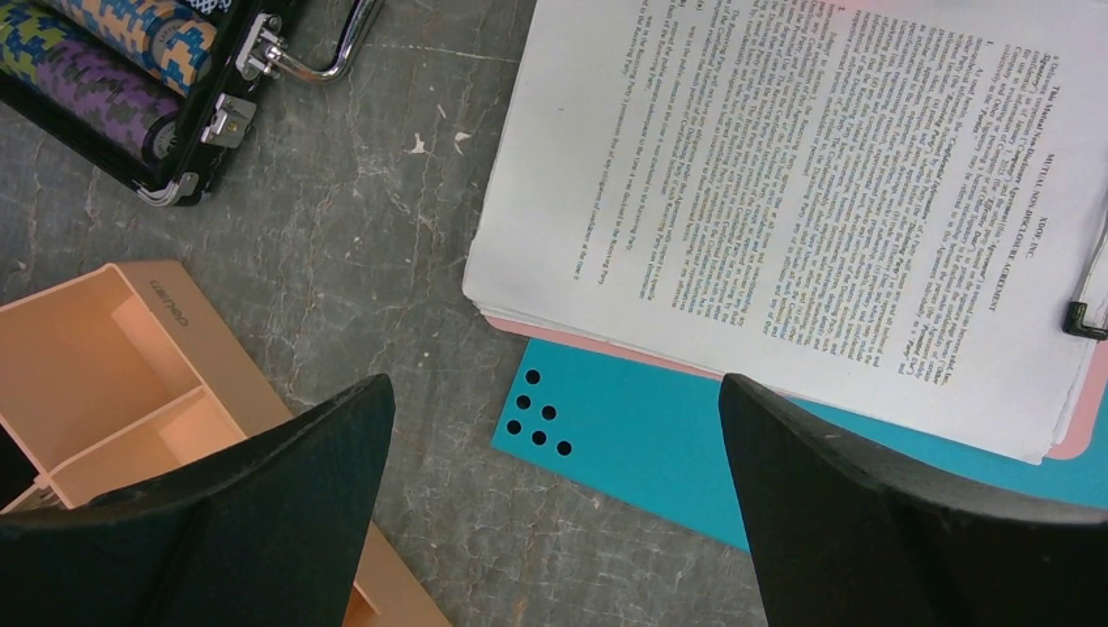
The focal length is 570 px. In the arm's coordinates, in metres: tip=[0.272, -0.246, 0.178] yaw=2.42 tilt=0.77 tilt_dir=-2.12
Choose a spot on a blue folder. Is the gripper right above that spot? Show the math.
Blue folder: pixel (609, 418)
Where the gripper would land: (605, 315)
Gap right in the image ≈ 0.002 m
Gap up in the image ≈ -0.057 m
Image right, in the arm's axes = (cos(yaw), sin(yaw)) = (cos(2.42), sin(2.42)) = (-0.751, 0.661)
Image up, in the arm's axes = (-sin(yaw), cos(yaw)) = (-0.661, -0.751)
Move = gap right * image right + gap up * image up = 0.002 * (-0.751, 0.661) + (-0.057) * (-0.661, -0.751) = (0.036, 0.044) m
New position = tip + move = (0.272, -0.246) + (0.036, 0.044) = (0.308, -0.202) m
Length of the move = sqrt(0.036^2 + 0.044^2) = 0.057 m
Lined up (within 0.02 m)? 0.057 >= 0.02, so no
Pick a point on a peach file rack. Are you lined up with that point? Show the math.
Peach file rack: pixel (136, 391)
Where the gripper would land: (605, 315)
Gap right in the image ≈ -0.281 m
Gap up in the image ≈ -0.049 m
Image right, in the arm's axes = (cos(yaw), sin(yaw)) = (cos(2.42), sin(2.42)) = (-0.751, 0.661)
Image up, in the arm's axes = (-sin(yaw), cos(yaw)) = (-0.661, -0.751)
Move = gap right * image right + gap up * image up = -0.281 * (-0.751, 0.661) + (-0.049) * (-0.661, -0.751) = (0.243, -0.149) m
New position = tip + move = (0.272, -0.246) + (0.243, -0.149) = (0.515, -0.395) m
Length of the move = sqrt(0.243^2 + (-0.149)^2) = 0.285 m
Lined up (within 0.02 m)? 0.285 >= 0.02, so no
